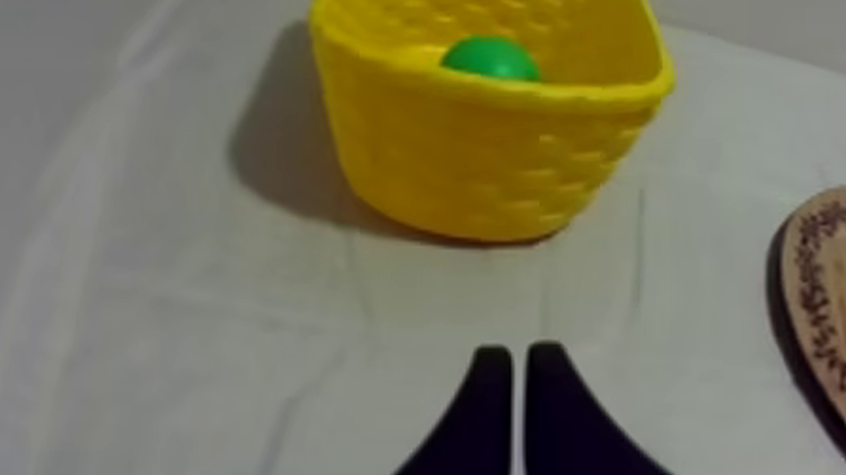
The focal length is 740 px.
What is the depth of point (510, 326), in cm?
37.4
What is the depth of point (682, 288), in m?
0.428
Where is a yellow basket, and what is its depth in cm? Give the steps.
Pixel: (481, 165)
Edge pixels: (310, 22), (640, 132)
Apparent size = sqrt((640 - 310)^2 + (132 - 22)^2) = 348 px
True size: about 17.3 cm
Distance from the camera = focal length * true size / apparent size = 740 * 17.3 / 348 = 36.8 cm
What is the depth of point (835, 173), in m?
0.581
